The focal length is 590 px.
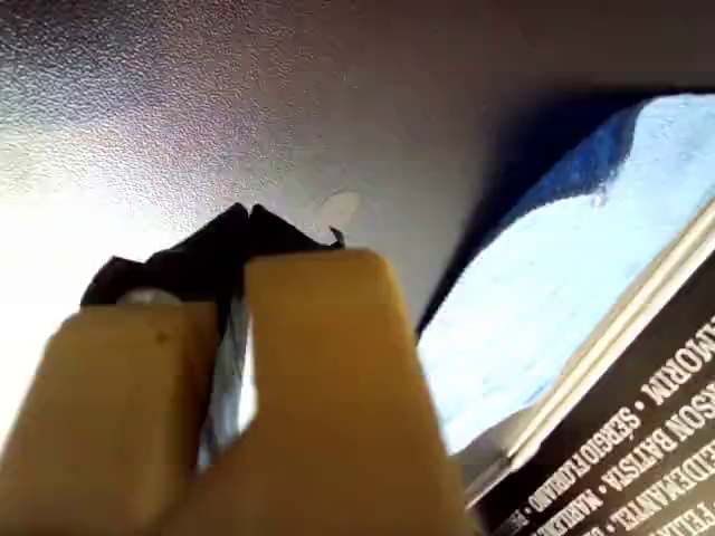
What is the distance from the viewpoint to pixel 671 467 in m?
0.710

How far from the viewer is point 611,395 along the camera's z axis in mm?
741

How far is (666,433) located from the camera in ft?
2.285

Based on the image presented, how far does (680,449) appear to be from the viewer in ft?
2.259

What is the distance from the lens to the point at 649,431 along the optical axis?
0.716m

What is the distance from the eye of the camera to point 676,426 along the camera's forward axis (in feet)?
2.235

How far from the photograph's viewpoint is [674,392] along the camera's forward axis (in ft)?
2.179

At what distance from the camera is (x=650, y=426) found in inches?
27.98

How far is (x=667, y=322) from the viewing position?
25.05 inches
